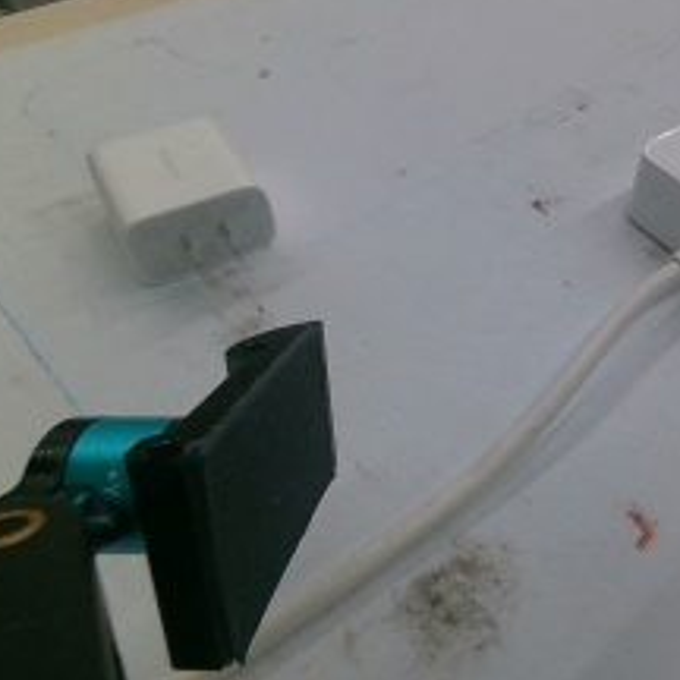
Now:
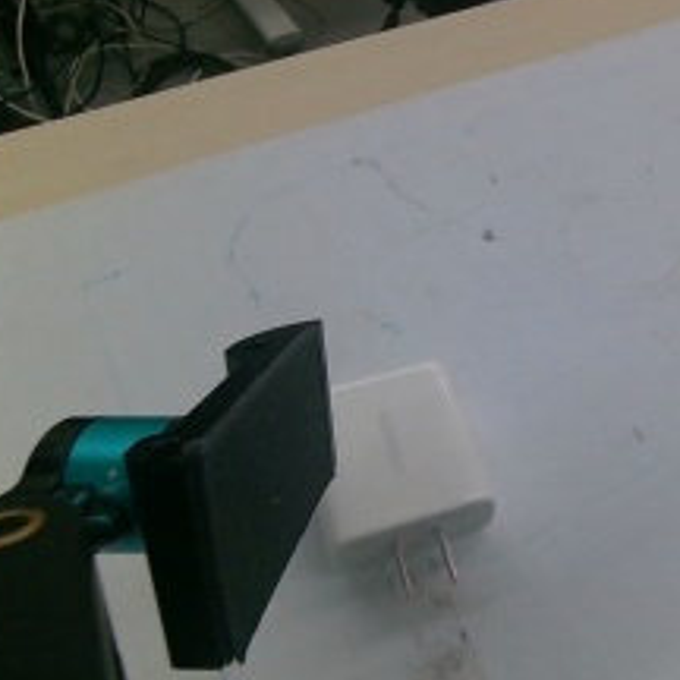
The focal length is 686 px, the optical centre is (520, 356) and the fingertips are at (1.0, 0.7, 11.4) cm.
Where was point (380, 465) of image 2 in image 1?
[162, 177]
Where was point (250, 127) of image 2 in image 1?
[36, 33]
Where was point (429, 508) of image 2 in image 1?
[207, 195]
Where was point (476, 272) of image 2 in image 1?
[255, 96]
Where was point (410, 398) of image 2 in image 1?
[185, 140]
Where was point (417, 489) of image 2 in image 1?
[196, 188]
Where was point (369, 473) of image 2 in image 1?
[153, 184]
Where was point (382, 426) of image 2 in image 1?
[161, 157]
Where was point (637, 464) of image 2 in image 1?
[402, 189]
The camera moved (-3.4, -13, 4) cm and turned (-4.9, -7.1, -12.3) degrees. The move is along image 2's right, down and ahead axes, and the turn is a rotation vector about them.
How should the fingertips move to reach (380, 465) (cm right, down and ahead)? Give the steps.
Match in image 1: (162, 177)
Lens distortion: small
With the camera's turn undone = (162, 177) rotated by (4.9, 7.1, 12.3) degrees = (305, 62)
Shift in y = 62 − 465 = -403 px
Pixels from centre = 62 − 356 = -294 px
Depth = (focal length × move down − pixels from centre × move ahead) ÷ shift = (686 × (-13) − (-294) × 4) ÷ (-403) = (-8918 − (-1176)) ÷ (-403) = -7742 ÷ (-403) = 19.2 cm
Right of the camera = (x − centre x) × depth ÷ focal length = (380 − 520) × 19.2 ÷ 686 = -3.9 cm
Down from the camera = (y − centre y) × depth ÷ focal length = (465 − 356) × 19.2 ÷ 686 = 3.1 cm
Offset = (right, down, depth) − fingertips = (-3.9, 3.1, 19.2) − (1.0, 0.7, 11.4) = (-4.9, 2.4, 7.8) cm
Is that point where the fingertips would close? no
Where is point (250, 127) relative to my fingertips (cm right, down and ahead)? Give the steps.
Match in image 1: (36, 33)
Lens distortion: small
With the camera's turn undone = (36, 33) rotated by (4.9, 7.1, 12.3) degrees = (215, -102)
Shift in y = -102 − 127 = -229 px
Pixels from centre = -102 − 356 = -458 px
Depth = (focal length × move down − pixels from centre × move ahead) ÷ shift = (686 × (-13) − (-458) × 4) ÷ (-229) = (-8918 − (-1832)) ÷ (-229) = -7086 ÷ (-229) = 30.9 cm
Right of the camera = (x − centre x) × depth ÷ focal length = (250 − 520) × 30.9 ÷ 686 = -12.2 cm
Down from the camera = (y − centre y) × depth ÷ focal length = (127 − 356) × 30.9 ÷ 686 = -10.3 cm
Offset = (right, down, depth) − fingertips = (-12.2, -10.3, 30.9) − (1.0, 0.7, 11.4) = (-13.2, -11.0, 19.5) cm
Is that point where the fingertips would close? no
